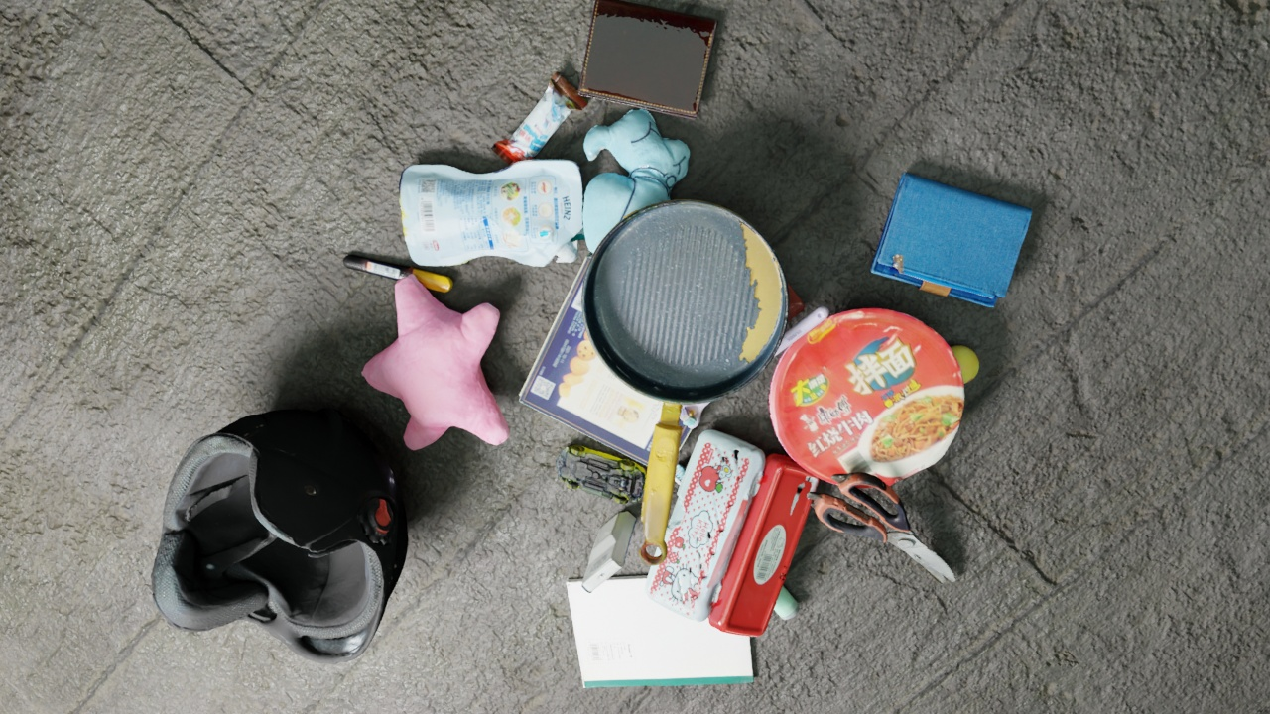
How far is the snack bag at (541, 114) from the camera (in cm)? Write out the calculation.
Edge pixels: (573, 85), (507, 162)
Physical size parallel to the image plane ≈ 10.3 cm
Size in pixels = √((573 - 507)² + (162 - 85)²) = 101 px
Focal length ≈ 910 px
Depth = focal length · physical size / size in pixels = 910 · 10.3 / 101 = 92.8 cm
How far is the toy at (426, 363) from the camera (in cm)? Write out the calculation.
Edge pixels: (414, 276), (414, 451)
Physical size parallel to the image plane ≈ 18.8 cm
Size in pixels = 451 - 276 = 175 px
Depth = focal length · physical size / size in pixels = 910 · 18.8 / 175 = 97.8 cm
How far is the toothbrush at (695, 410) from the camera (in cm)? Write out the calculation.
Edge pixels: (680, 423), (821, 306)
Physical size parallel to the image plane ≈ 18.5 cm
Size in pixels = √((821 - 680)² + (423 - 306)²) = 183 px
Depth = focal length · physical size / size in pixels = 910 · 18.5 / 183 = 92.0 cm
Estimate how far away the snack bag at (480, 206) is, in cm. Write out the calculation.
Edge pixels: (401, 213), (582, 213)
Physical size parallel to the image plane ≈ 18.7 cm
Size in pixels = 582 - 401 = 181 px
Depth = focal length · physical size / size in pixels = 910 · 18.7 / 181 = 94.0 cm
